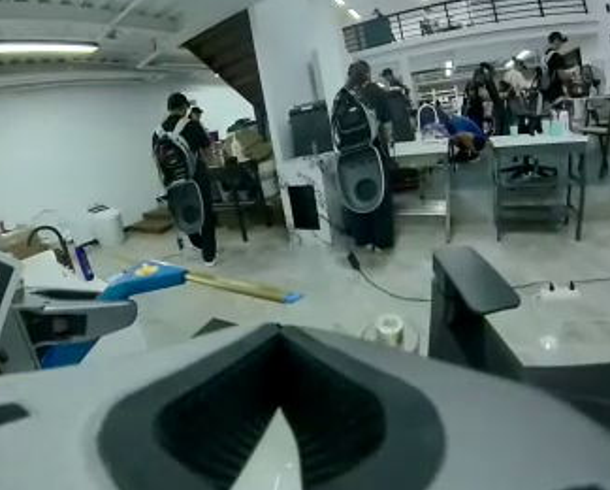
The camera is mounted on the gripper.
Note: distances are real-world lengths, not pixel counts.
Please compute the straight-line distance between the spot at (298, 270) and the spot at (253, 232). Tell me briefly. About 1.13 m apart.
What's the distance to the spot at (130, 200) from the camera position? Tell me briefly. 4.04 m from the camera.
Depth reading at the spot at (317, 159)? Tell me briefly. 2.35 m from the camera.
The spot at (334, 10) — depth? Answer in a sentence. Its depth is about 2.09 m.
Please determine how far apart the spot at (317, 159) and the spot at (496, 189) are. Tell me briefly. Roughly 1.57 m.
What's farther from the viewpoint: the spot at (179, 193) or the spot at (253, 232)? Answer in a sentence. The spot at (253, 232) lies farther out.
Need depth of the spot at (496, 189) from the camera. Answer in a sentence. It's about 2.16 m away.
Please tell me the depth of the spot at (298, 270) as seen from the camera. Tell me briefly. Depth: 2.31 m.
